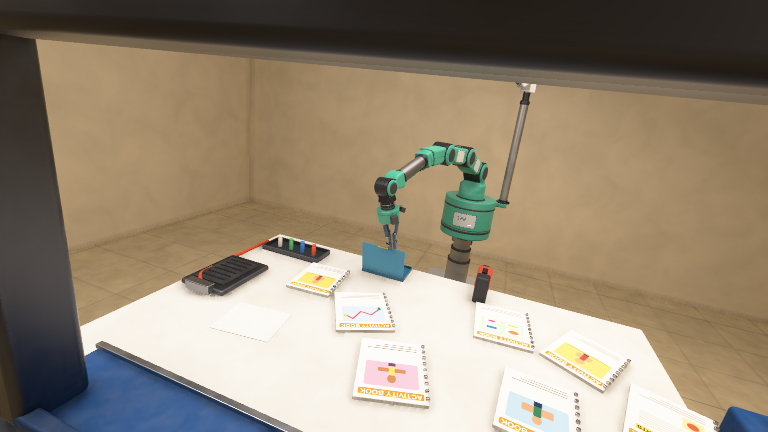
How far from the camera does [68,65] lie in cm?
284.9

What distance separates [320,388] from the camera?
1035mm

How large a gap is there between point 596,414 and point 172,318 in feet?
4.645

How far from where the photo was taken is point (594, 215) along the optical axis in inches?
145.14

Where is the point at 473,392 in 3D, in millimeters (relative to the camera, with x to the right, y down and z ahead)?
(274, 541, 1091)

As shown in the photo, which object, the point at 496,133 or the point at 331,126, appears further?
the point at 331,126

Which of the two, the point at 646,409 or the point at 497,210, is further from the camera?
the point at 497,210

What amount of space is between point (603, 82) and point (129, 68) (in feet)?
13.488

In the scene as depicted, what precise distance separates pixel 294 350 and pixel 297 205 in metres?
3.918

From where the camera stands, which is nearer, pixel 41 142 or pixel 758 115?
pixel 41 142

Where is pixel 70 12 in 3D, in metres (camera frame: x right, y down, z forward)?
(-0.362, -0.235, 0.411)

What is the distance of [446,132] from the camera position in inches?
157.75

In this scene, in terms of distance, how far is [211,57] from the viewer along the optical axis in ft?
13.430

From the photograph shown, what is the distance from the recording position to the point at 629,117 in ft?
11.104

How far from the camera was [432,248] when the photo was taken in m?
4.241

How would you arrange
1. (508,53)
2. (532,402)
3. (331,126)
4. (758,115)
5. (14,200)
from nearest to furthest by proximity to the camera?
(508,53), (14,200), (532,402), (758,115), (331,126)

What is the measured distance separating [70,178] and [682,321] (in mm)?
5533

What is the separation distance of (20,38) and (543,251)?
13.662ft

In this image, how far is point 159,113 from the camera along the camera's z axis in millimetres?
3648

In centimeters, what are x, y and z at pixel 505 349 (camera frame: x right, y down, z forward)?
(44.9, 49.3, 131.5)

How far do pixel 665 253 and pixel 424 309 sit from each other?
3.325m

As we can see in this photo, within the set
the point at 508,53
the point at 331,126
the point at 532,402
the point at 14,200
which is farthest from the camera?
the point at 331,126

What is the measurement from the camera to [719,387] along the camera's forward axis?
2.409 metres
